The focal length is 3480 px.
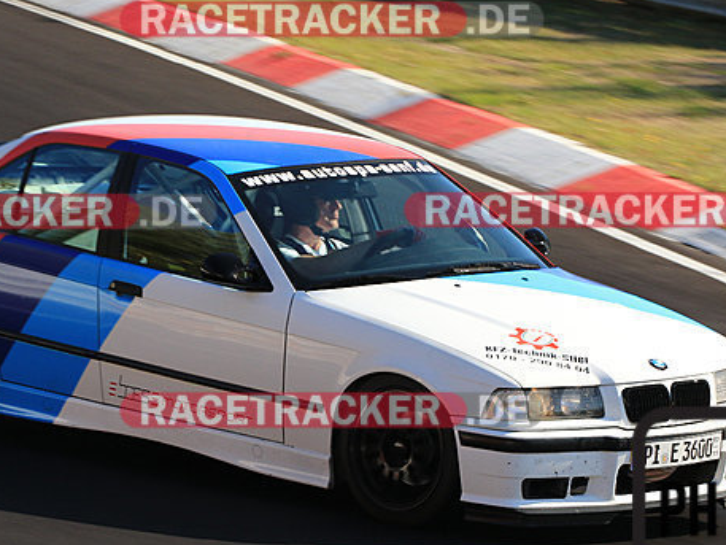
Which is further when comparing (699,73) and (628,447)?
(699,73)

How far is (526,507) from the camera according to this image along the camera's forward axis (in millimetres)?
13053

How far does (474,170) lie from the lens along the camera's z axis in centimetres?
2396

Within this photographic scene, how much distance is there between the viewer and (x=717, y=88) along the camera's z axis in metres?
28.4

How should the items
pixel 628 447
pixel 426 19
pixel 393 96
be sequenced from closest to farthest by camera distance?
pixel 628 447, pixel 393 96, pixel 426 19

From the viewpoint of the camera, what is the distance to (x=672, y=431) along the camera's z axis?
13.3 metres

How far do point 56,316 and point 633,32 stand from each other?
17.0 meters

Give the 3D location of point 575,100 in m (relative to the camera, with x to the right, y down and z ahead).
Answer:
(1.67, -1.35, 27.33)

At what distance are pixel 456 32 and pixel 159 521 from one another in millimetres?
17958

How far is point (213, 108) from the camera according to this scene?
25966 mm

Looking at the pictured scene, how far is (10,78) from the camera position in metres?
27.3

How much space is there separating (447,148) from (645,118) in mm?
2424

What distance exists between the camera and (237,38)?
29711 mm

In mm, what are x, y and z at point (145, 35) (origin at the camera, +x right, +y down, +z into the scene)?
(-1866, -2030, 29796)

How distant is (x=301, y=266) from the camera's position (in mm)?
14404

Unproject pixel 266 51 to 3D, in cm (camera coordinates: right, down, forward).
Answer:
(-81, -185, 2909)

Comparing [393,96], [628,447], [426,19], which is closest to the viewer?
[628,447]

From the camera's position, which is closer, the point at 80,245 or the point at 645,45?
the point at 80,245

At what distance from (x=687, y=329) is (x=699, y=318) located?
5138mm

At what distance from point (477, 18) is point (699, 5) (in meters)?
2.14

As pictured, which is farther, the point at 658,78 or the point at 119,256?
the point at 658,78

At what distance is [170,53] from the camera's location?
2894 centimetres

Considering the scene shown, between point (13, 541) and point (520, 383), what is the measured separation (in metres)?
2.03
